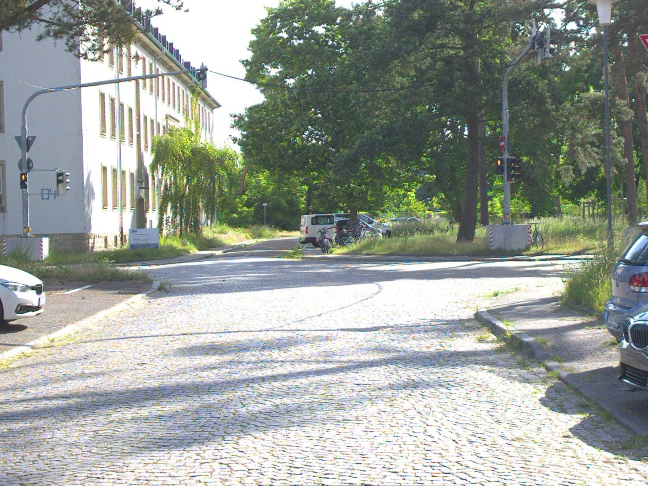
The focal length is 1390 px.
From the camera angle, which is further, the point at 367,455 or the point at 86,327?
the point at 86,327

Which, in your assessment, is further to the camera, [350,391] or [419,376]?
[419,376]

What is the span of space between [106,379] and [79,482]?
5.46 metres

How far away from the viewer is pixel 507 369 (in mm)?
13912

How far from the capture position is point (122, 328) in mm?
20348

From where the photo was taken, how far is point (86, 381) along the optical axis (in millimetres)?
13360

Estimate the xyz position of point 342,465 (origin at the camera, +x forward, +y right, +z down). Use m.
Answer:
(8.41, 0.11, 1.34)

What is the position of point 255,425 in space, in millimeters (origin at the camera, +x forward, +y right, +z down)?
(10079, -497, 1313)

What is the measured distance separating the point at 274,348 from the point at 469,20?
3812 cm

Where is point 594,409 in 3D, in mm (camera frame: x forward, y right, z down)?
(11295, 2210, 1348)

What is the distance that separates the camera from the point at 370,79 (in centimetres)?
6753

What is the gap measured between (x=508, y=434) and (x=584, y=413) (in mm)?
1523

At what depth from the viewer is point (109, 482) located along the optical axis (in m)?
8.12

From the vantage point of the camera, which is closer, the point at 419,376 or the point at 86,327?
the point at 419,376

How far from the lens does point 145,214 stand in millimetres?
74716

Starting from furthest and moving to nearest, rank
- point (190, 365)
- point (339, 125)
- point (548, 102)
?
point (339, 125), point (548, 102), point (190, 365)

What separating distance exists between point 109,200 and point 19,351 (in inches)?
1848

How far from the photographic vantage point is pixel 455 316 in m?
21.1

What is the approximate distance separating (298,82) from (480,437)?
213ft

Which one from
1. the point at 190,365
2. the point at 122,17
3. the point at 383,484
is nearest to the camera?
the point at 383,484

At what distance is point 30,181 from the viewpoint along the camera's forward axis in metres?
61.0

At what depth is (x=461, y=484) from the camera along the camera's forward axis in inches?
307

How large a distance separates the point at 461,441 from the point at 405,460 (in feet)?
2.58
